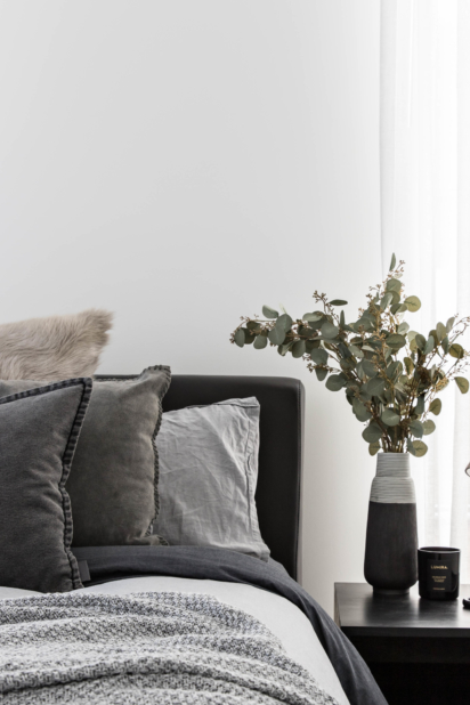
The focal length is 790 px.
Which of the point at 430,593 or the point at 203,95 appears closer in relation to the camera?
the point at 430,593

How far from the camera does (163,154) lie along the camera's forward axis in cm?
232

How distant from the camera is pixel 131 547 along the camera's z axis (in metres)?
1.54

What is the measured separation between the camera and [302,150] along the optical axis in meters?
2.27

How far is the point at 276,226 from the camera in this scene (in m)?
2.27

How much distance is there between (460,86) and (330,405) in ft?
3.02

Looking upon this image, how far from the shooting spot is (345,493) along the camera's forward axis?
217cm

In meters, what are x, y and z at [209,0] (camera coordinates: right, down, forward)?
(-0.07, -1.01, 2.33)

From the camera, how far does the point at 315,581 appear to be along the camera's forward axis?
2153 mm

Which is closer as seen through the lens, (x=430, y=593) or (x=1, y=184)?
(x=430, y=593)

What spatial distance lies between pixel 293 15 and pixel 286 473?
130 centimetres

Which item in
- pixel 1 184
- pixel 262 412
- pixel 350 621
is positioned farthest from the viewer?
pixel 1 184

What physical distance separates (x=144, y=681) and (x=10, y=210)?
6.17ft

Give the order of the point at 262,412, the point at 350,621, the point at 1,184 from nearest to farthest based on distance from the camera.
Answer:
the point at 350,621 → the point at 262,412 → the point at 1,184

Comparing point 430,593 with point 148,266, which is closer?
point 430,593

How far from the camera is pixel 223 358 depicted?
88.7 inches

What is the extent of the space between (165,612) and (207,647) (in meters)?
0.14

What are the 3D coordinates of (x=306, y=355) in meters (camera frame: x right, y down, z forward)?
(0.20, 0.01, 2.19)

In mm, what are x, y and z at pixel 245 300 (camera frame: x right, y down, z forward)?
(32, -147, 2259)

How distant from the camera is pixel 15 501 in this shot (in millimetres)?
1351

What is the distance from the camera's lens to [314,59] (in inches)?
89.8

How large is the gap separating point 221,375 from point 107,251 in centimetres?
52

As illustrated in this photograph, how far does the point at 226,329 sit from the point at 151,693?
157cm
